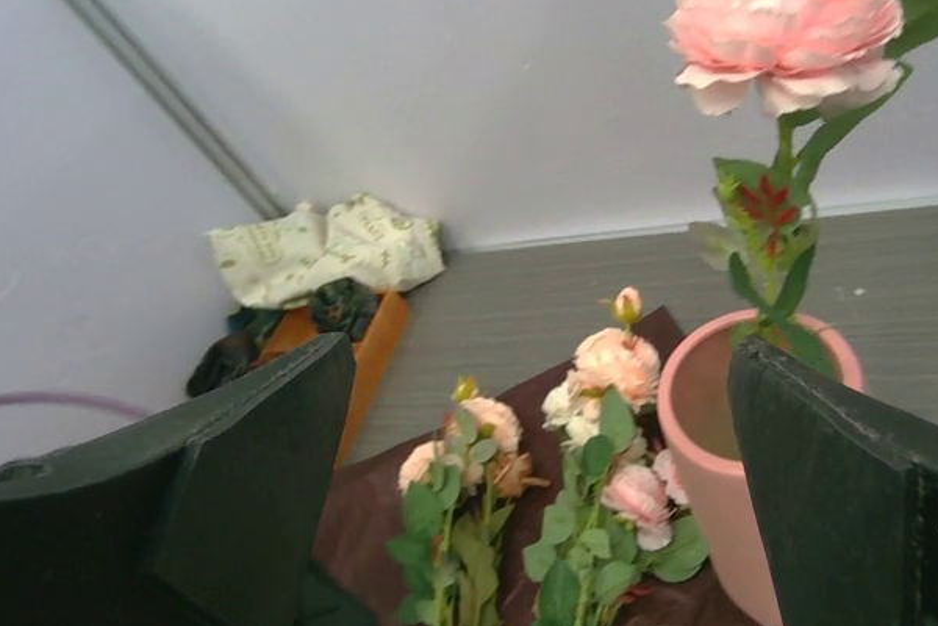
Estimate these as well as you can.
(1) Suppose the lens faces north horizontally: is the salmon-pink vase more to the west or east of the image centre?
Solution: East.
(2) If the camera may only move in a straight line, which of the peach rose at [784, 21] or the salmon-pink vase is the longer trip to bump?
Solution: The salmon-pink vase.
(3) To find the peach rose at [784, 21] in a copy of this photo rotated 180 degrees, should you look on the left or right?
Solution: Left.
(4) In normalised coordinates running from -1 at the right edge to +1 at the left edge, is the peach rose at [784, 21]'s horizontal coordinate negative or positive?
Solution: Negative.
(5) Which wording, closer to or farther from, turns 'the salmon-pink vase is ___ the lens than the peach rose at [784, 21]' into a correct statement?
Solution: Farther from.
